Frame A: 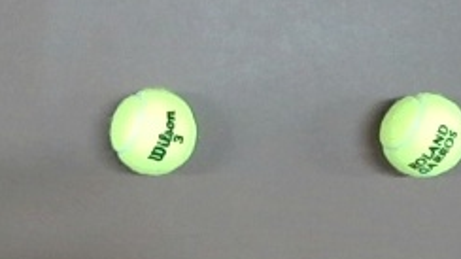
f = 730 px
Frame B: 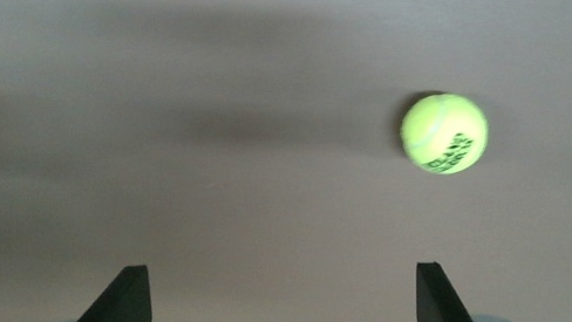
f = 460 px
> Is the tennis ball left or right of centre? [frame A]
Left
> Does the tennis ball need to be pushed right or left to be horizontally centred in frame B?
Left
